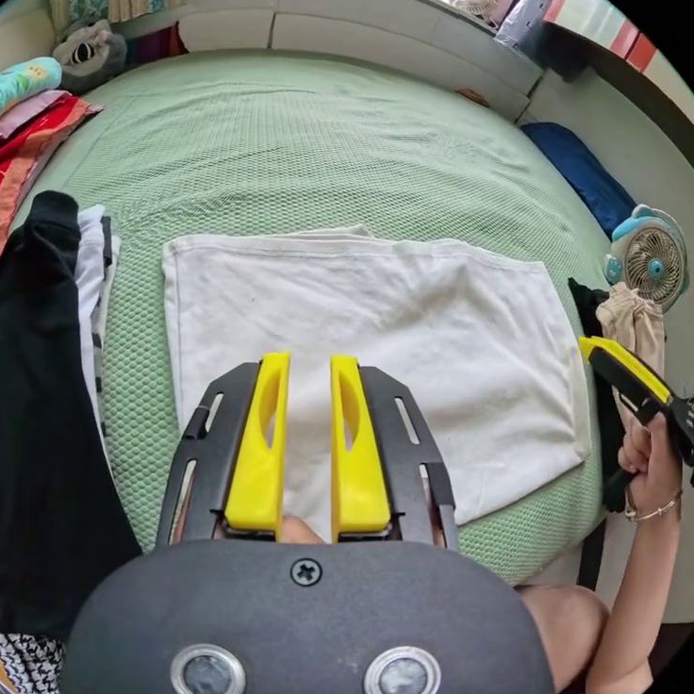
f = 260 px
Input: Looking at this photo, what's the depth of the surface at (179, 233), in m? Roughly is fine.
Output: 0.23m.
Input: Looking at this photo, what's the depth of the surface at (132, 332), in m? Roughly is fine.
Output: 0.19m.
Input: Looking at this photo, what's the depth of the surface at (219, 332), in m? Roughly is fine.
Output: 0.21m.
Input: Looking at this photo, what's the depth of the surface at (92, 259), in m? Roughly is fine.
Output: 0.15m.
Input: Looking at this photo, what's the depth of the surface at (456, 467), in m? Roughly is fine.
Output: 0.23m.
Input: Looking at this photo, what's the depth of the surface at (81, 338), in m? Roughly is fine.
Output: 0.12m.
